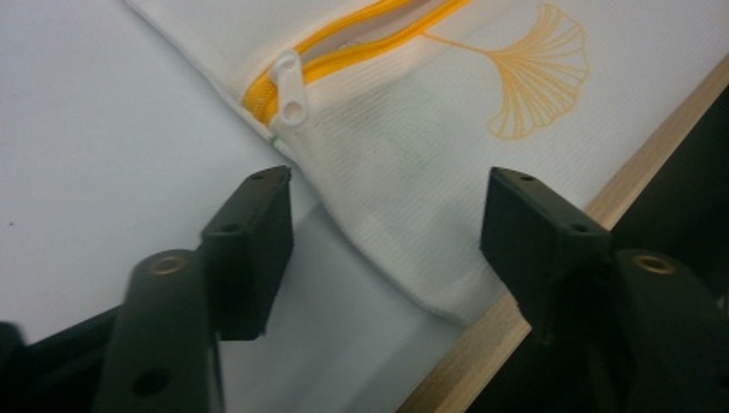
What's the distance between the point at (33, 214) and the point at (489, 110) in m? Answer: 0.141
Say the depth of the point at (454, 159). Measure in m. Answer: 0.118
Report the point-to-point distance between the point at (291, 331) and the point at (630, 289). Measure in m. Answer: 0.074
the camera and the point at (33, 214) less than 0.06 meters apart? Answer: No.
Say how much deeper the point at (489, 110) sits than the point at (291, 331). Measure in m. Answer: 0.028
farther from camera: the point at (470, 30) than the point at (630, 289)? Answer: Yes.
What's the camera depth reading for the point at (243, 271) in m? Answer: 0.073
